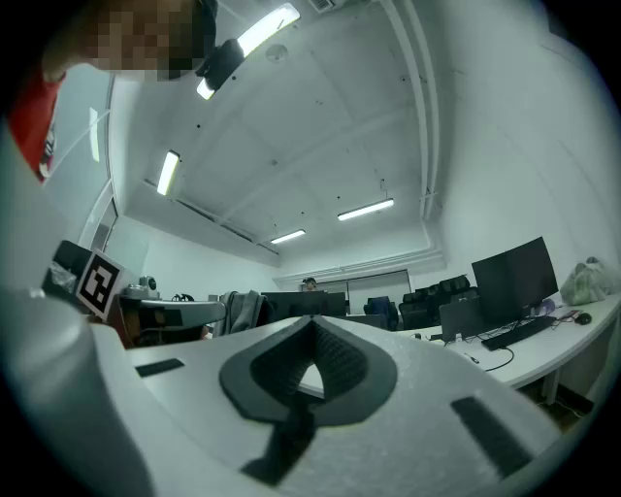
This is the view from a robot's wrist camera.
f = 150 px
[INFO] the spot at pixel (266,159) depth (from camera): 2.36 m
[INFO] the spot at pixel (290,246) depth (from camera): 5.67 m
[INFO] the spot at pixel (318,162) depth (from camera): 2.42 m
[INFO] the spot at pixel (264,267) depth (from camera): 5.06 m
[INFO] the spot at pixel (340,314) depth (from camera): 1.25 m
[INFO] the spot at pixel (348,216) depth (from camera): 2.98 m
